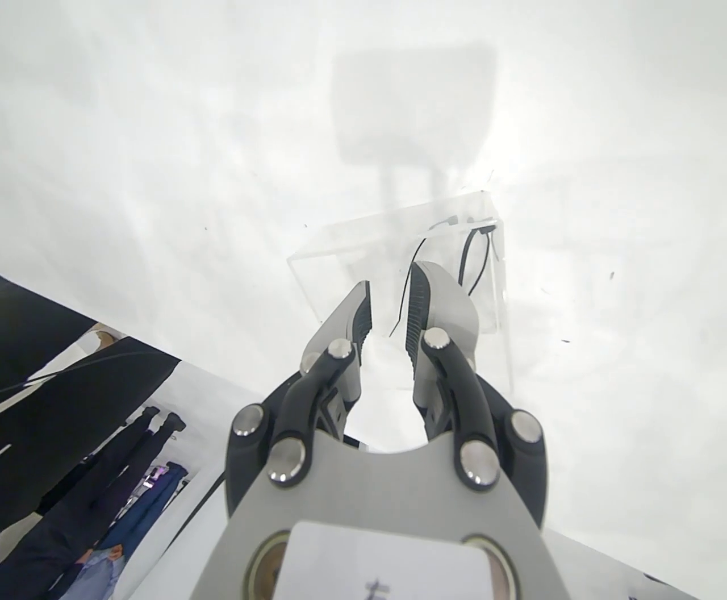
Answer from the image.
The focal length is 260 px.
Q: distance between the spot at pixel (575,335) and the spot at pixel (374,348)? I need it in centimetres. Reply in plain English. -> The spot at pixel (575,335) and the spot at pixel (374,348) are 13.0 cm apart.
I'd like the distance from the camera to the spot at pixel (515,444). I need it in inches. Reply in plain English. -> The spot at pixel (515,444) has a depth from the camera of 2.5 in.
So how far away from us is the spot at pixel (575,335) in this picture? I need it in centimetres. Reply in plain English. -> In camera coordinates, the spot at pixel (575,335) has a depth of 14.6 cm.
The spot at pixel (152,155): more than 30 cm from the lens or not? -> No.
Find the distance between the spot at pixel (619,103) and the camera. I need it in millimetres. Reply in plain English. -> Along the camera's viewing axis, the spot at pixel (619,103) is 92 mm out.
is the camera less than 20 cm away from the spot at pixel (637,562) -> No.
